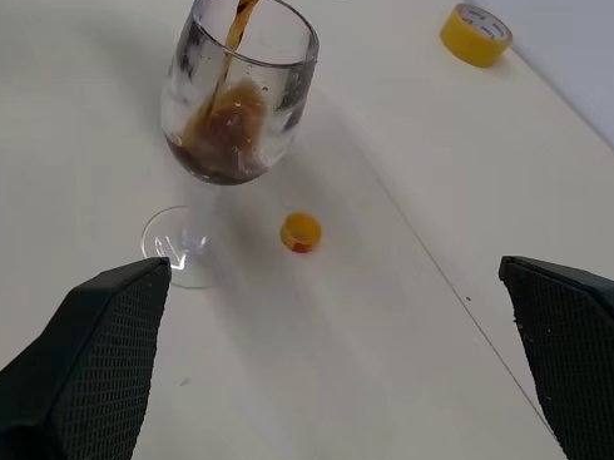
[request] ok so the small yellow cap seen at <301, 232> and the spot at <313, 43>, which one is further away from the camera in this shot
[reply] the small yellow cap seen at <301, 232>
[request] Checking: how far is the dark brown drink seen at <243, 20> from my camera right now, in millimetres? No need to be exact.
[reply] approx. 237 mm
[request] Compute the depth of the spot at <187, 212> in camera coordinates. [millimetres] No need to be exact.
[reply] approx. 358 mm
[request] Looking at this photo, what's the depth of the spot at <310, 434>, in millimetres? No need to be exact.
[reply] approx. 295 mm
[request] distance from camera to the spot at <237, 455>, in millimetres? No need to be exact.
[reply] approx. 273 mm
